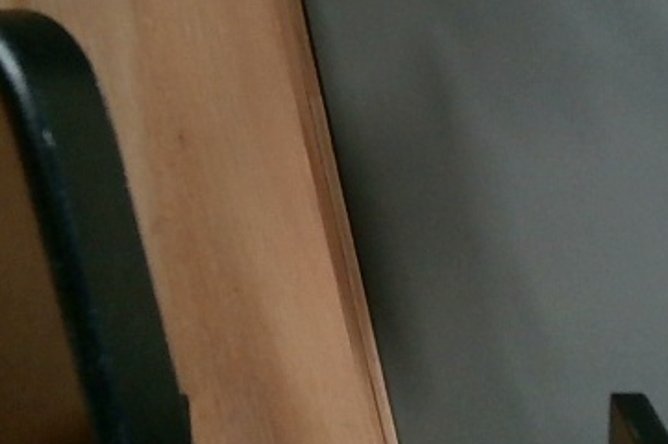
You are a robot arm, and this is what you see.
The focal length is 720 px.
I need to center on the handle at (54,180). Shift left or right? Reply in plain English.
Confirmed: left.
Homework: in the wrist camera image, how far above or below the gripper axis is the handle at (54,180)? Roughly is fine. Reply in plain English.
Looks like 57 mm up.
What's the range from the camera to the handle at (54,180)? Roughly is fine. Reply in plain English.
101 mm from the camera.
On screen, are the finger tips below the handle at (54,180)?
Yes.
